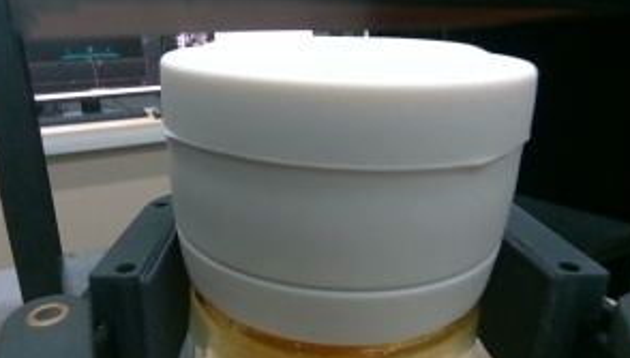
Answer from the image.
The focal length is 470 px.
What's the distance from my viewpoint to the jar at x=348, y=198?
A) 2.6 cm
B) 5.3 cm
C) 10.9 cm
B

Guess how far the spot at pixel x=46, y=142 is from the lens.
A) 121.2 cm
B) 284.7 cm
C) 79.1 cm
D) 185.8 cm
A

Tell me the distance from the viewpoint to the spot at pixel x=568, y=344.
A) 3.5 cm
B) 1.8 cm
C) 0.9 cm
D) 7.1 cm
D

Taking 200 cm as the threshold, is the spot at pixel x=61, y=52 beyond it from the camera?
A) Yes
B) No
B

